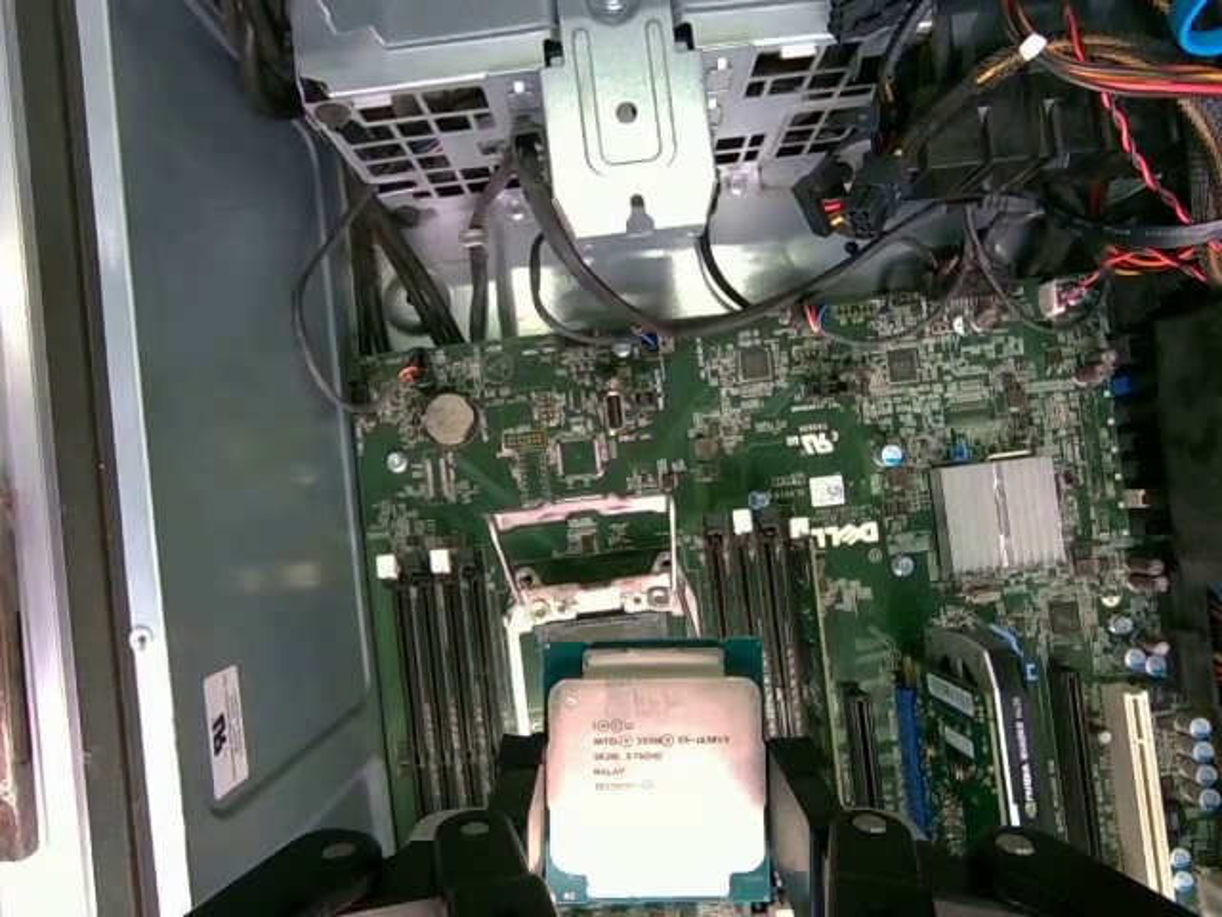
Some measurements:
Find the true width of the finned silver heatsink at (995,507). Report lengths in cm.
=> Around 4.6 cm, I'd say.
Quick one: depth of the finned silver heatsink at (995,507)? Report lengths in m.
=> 0.290 m or so.
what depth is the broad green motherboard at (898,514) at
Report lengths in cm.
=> Roughly 29.8 cm from the viewpoint.
